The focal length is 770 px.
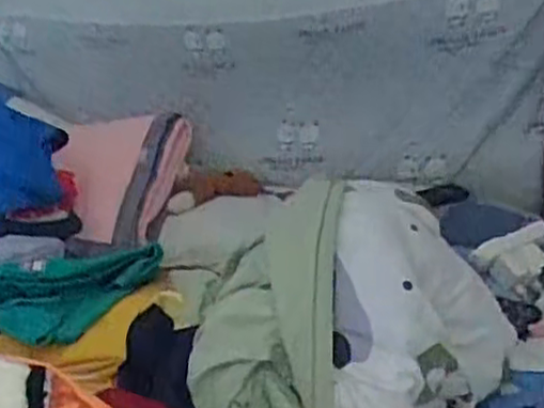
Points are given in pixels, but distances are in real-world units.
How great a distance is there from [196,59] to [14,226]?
568mm

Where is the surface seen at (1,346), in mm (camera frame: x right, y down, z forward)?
(-397, 209, 1118)

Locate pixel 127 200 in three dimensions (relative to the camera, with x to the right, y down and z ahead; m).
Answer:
(-0.312, -0.008, 1.657)

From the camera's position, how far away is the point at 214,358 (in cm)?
89.5

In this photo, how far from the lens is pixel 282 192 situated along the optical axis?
1.790 metres

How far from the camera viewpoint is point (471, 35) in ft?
5.481

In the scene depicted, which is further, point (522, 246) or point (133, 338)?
point (522, 246)

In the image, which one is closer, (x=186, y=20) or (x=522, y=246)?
(x=522, y=246)

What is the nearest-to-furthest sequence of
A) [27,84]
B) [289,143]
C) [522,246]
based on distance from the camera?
[522,246], [289,143], [27,84]

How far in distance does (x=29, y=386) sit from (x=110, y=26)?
4.542 feet

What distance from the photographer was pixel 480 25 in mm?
1647

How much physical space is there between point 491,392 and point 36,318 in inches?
26.46

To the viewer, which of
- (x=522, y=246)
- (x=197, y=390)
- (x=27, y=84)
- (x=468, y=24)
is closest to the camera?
(x=197, y=390)

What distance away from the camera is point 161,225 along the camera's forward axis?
1.713 meters

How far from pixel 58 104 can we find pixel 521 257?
1301mm

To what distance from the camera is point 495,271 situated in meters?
1.348

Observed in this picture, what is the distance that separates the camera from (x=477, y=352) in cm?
100.7

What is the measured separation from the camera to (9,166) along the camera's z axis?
1437mm

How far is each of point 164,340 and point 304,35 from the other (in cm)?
76.5

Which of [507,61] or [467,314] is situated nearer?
[467,314]

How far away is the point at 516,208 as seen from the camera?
1.566 metres

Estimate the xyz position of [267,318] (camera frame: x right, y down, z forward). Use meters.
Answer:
(-0.005, 0.127, 0.854)

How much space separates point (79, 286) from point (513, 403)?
66.0 centimetres
